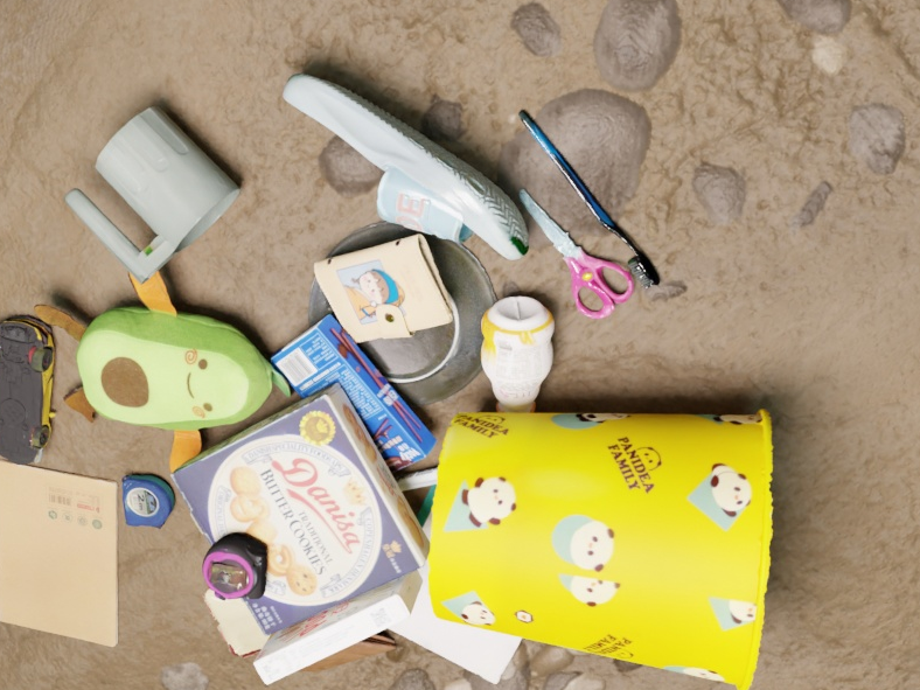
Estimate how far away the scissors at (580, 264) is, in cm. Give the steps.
Edges: (519, 198), (635, 288)
Real size across the line of sight ≈ 12.7 cm
Apparent size = √((635 − 519)² + (288 − 198)²) = 147 px
Focal length ≈ 1070 px
Distance from the camera = focal length × real size ÷ apparent size = 1070 × 12.7 ÷ 147 = 92.4 cm
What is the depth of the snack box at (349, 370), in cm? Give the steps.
Edges: (298, 335), (410, 466)
Real size across the line of sight ≈ 16.0 cm
Apparent size = √((410 − 298)² + (466 − 335)²) = 172 px
Distance from the camera = focal length × real size ÷ apparent size = 1070 × 16.0 ÷ 172 = 99.5 cm
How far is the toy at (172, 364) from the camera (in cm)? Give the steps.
Edges: (35, 308), (288, 391)
Real size across the line of sight ≈ 25.3 cm
Apparent size = √((288 − 35)² + (391 − 308)²) = 266 px
Distance from the camera = focal length × real size ÷ apparent size = 1070 × 25.3 ÷ 266 = 101.8 cm
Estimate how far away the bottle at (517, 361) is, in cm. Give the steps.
Edges: (519, 295), (515, 412)
Real size across the line of sight ≈ 10.4 cm
Apparent size = √((519 − 515)² + (412 − 295)²) = 117 px
Distance from the camera = focal length × real size ÷ apparent size = 1070 × 10.4 ÷ 117 = 95.1 cm
